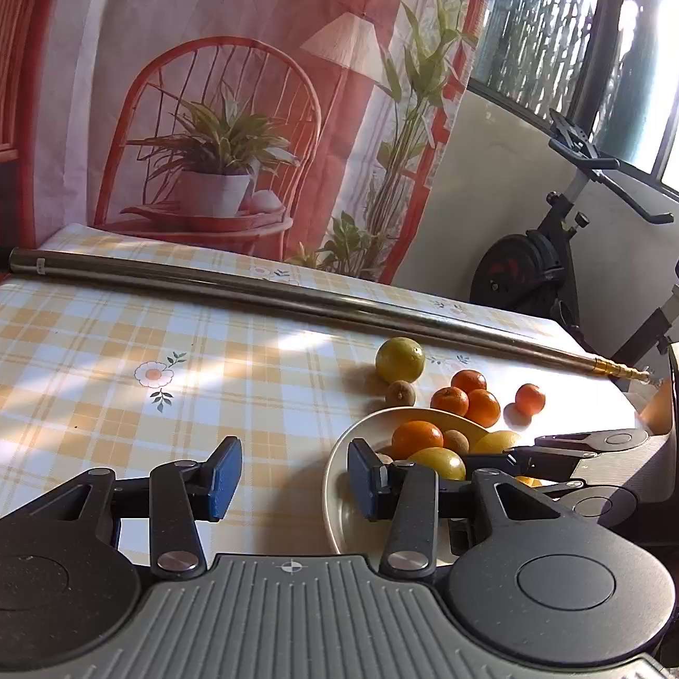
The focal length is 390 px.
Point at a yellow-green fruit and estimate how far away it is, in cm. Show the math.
Pixel: (399, 359)
Endpoints: (375, 360), (424, 359)
Size in pixels = √((424 - 375)² + (360 - 359)²) = 49 px
Actual size ≈ 4.6 cm
Depth = focal length × actual size / size in pixels = 390 × 4.6 / 49 = 36.6 cm
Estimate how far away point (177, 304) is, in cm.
38.2
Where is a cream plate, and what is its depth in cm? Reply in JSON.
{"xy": [350, 534], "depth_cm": 21.7}
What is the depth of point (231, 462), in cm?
12.2
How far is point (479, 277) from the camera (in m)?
1.465
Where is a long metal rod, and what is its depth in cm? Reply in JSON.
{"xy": [39, 262], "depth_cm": 34.7}
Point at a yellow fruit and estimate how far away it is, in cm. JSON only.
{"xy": [495, 442], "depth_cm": 25.1}
